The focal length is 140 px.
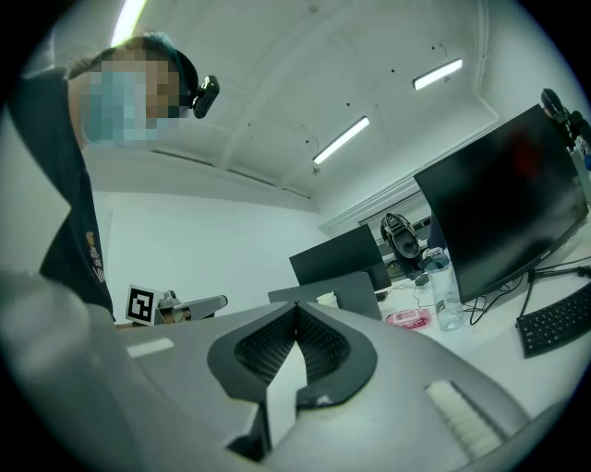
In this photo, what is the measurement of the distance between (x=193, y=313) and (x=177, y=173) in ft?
8.857

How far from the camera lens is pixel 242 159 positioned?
2.652 m

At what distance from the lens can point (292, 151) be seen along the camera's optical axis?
2715 mm

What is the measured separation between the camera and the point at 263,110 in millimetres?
1778

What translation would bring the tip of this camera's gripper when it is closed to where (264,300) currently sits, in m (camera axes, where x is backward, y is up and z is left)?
(-1.757, -0.902, 0.464)

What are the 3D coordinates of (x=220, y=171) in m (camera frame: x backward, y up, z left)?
(-2.380, 1.207, 1.499)

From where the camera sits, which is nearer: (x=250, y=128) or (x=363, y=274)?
(x=363, y=274)

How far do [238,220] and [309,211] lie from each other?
2126 mm

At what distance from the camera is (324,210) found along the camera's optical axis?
3.857 metres

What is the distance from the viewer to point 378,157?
104.72 inches

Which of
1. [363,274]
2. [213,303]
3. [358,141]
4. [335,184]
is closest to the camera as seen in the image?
[213,303]

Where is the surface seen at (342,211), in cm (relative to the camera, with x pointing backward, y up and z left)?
(-318.7, 52.7, -105.8)

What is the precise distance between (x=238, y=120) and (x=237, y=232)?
1.892m

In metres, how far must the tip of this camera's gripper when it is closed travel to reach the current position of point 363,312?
0.614

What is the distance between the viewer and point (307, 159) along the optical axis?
2741 mm

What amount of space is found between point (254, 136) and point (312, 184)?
2.074 metres

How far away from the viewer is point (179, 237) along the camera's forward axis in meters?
1.488

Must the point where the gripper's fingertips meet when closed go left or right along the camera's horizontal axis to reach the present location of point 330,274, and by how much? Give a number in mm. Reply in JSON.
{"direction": "right", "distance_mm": 214}

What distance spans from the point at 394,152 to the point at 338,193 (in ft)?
5.420

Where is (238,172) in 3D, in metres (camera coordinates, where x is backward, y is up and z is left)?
(-2.732, 1.316, 1.263)

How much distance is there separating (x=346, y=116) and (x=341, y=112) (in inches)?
5.60

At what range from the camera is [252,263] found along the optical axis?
2.030m

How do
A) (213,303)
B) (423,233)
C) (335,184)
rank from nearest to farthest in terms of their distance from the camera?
(213,303) → (423,233) → (335,184)

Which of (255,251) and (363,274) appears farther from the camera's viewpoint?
(255,251)

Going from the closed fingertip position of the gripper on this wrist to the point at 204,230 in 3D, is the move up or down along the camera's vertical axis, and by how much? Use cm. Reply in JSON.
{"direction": "up", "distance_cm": 9.4}

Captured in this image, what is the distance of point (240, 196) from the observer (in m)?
2.516

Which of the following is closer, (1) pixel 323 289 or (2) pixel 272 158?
(1) pixel 323 289
